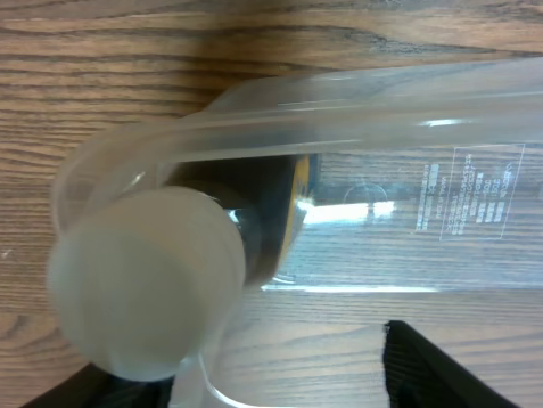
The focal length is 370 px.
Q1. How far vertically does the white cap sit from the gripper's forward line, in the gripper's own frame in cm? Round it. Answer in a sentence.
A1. According to the wrist camera, the white cap sits relative to the claw's center line at 4 cm up.

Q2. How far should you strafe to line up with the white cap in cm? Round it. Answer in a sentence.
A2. I need to move sideways to line up with the white cap, and the move is 2 cm left.

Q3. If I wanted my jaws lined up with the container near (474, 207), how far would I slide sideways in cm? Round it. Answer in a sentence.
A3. The left-right offset of the container with respect to the end effector is 9 cm right.

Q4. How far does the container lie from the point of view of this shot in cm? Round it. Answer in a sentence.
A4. The photo places the container at a depth of 17 cm.

